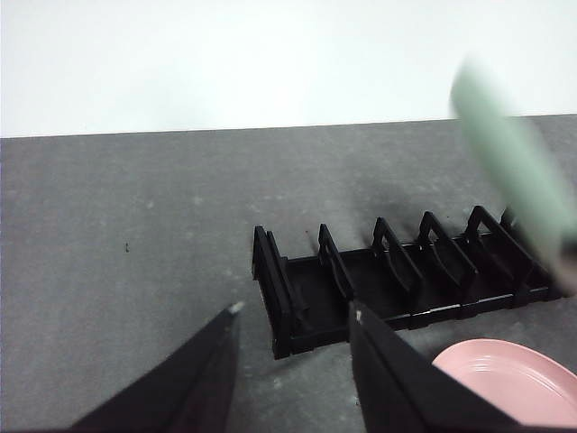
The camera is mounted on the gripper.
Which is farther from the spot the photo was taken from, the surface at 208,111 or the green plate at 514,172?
The surface at 208,111, by depth.
